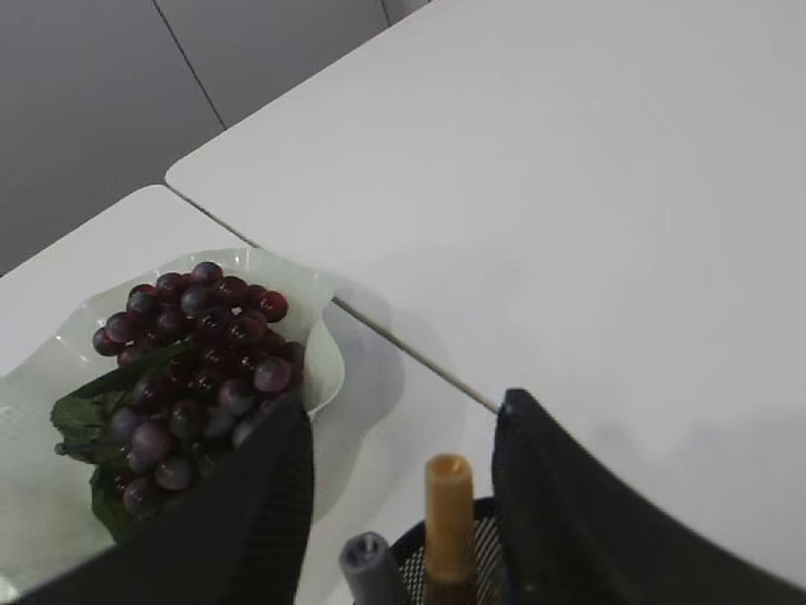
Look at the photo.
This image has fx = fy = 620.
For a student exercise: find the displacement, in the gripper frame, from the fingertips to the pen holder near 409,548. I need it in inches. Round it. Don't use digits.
Right by zero inches, down by three inches and forward by one inch.

